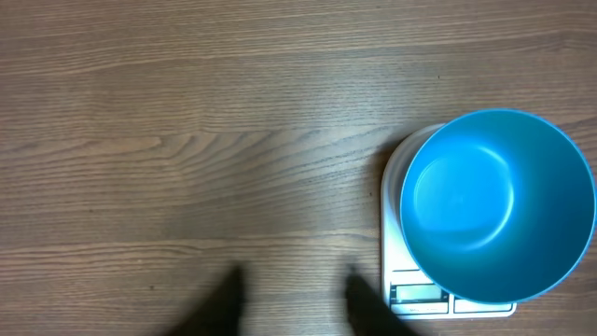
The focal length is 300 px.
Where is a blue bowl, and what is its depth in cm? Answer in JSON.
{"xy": [498, 199], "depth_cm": 32.1}
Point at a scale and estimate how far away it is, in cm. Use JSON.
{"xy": [415, 298], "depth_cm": 34.2}
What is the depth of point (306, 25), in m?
0.35
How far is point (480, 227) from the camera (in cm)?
32.3
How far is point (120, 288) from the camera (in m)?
0.36
